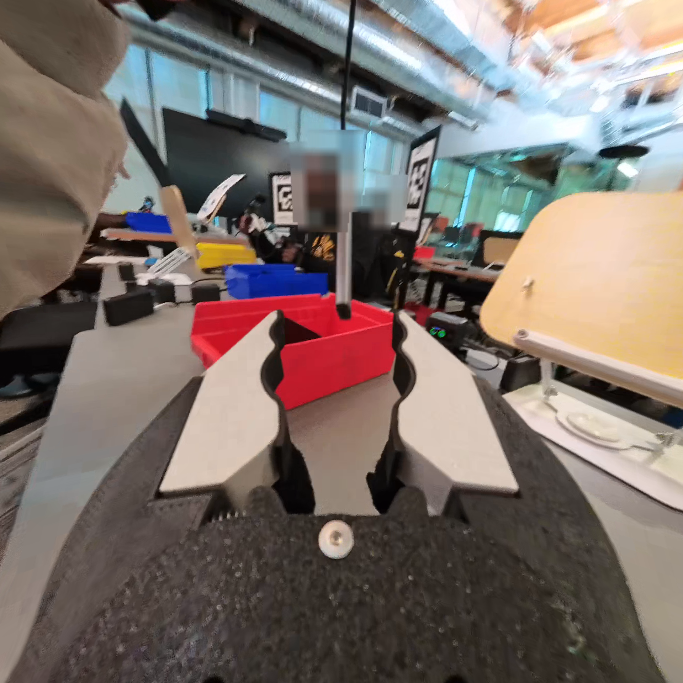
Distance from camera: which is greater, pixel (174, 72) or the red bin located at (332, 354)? Pixel (174, 72) is further away.
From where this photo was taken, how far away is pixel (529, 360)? That's 0.50 m.
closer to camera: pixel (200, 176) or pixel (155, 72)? Pixel (200, 176).
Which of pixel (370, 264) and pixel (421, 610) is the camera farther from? I think pixel (370, 264).
